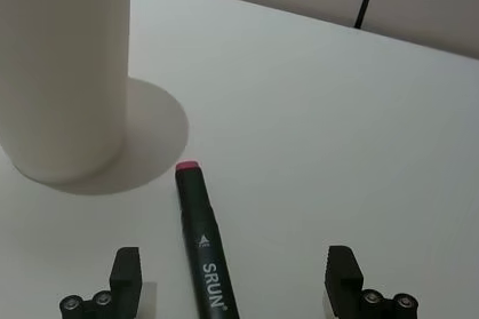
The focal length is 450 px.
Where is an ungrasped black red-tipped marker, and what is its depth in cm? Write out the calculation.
Position in the image: (200, 228)
Endpoints: (189, 261), (224, 255)
Size in pixels = √((224 − 189)² + (261 − 255)²) = 36 px
Physical size ≈ 1.5 cm
Depth = focal length × physical size / size in pixels = 450 × 1.5 / 36 = 18.8 cm
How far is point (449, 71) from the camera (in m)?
0.313
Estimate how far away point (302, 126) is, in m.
0.268
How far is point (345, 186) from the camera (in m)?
0.241
